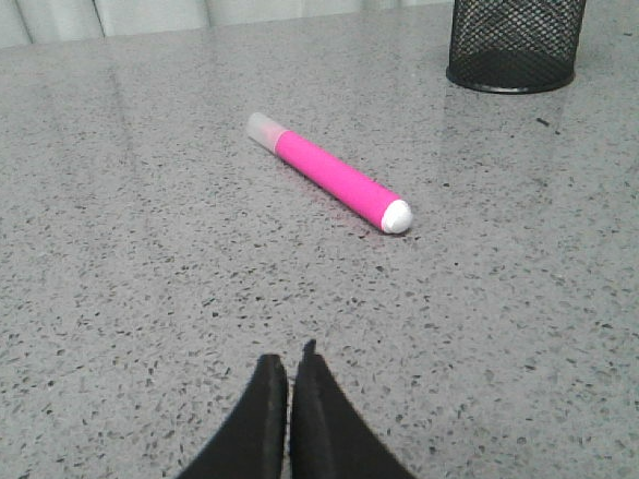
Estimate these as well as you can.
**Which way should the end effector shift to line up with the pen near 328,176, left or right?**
right

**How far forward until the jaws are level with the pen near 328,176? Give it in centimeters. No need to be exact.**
15 cm

